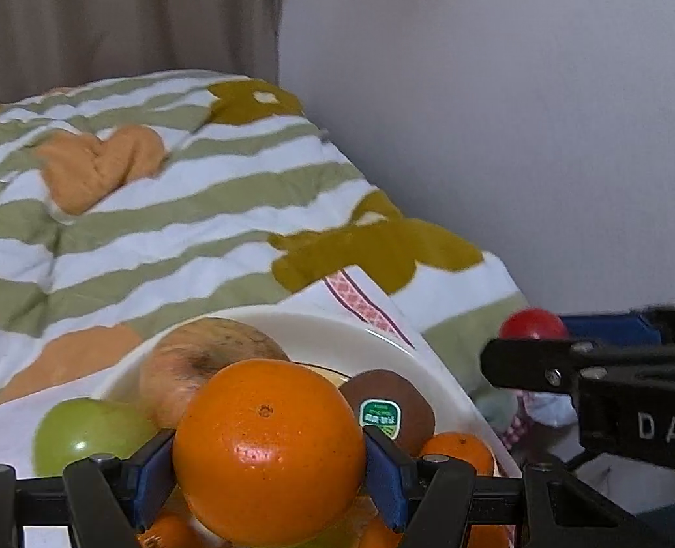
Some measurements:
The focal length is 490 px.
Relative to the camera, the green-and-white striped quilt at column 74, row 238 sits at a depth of six hundred ten millimetres.
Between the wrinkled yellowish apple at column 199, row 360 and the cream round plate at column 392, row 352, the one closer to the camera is the wrinkled yellowish apple.
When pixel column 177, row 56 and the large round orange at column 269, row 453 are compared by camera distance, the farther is pixel column 177, row 56.
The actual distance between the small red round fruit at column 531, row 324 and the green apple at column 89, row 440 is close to one hundred sixty-seven millimetres.
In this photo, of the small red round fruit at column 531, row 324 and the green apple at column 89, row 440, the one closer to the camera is the green apple.
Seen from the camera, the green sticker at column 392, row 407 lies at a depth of two hundred thirteen millimetres.
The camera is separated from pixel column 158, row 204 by six hundred seventy-seven millimetres.
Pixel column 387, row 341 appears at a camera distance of two hundred sixty millimetres.
